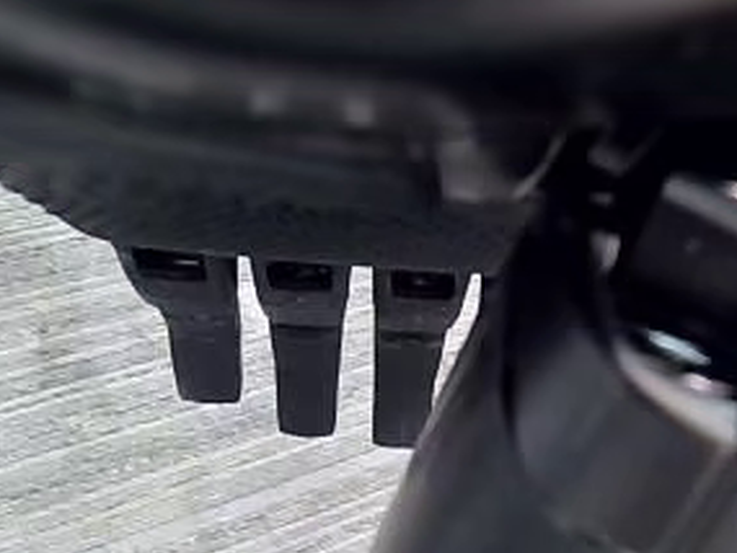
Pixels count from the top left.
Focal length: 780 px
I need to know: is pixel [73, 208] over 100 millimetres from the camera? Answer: No
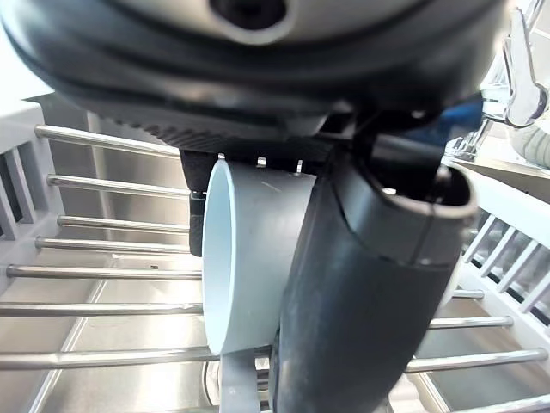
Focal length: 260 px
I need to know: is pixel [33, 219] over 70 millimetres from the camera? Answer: Yes
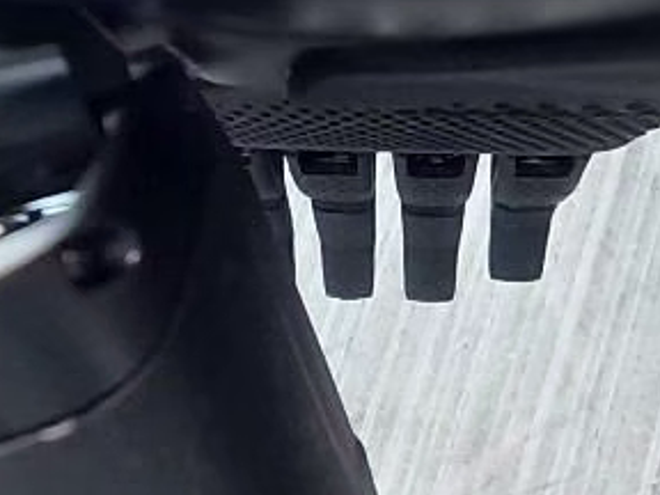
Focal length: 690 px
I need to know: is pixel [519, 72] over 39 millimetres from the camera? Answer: Yes
